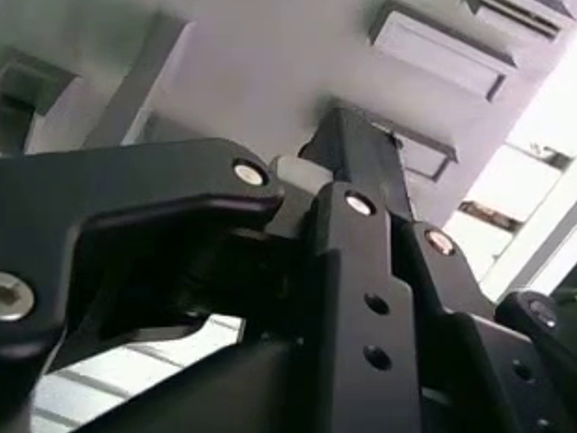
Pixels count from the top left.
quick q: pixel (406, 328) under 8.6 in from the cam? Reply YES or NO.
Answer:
YES
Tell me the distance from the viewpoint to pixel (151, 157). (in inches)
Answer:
4.3 in
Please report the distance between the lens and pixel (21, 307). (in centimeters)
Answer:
7.4 cm
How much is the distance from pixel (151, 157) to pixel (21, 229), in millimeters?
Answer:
30 mm
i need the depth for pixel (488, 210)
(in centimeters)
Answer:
35.3 cm
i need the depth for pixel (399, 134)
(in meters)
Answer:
0.311 m
